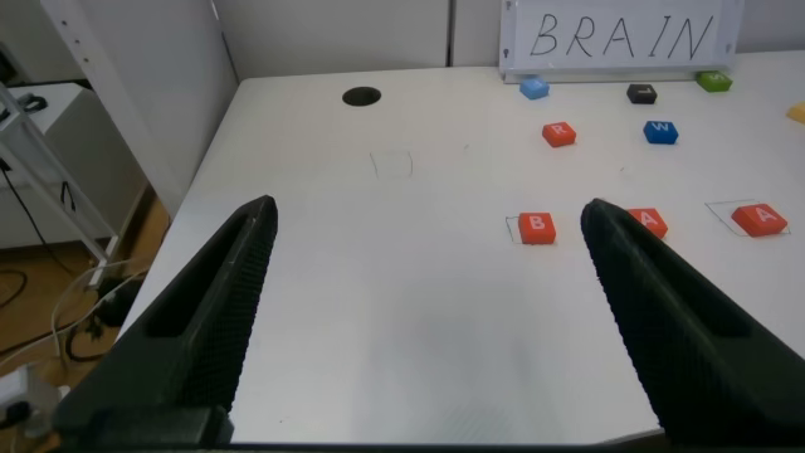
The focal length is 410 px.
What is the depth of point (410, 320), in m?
0.347
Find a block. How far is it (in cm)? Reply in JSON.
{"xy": [759, 219], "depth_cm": 39.2}
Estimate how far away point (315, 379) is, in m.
0.314
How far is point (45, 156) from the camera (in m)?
1.073
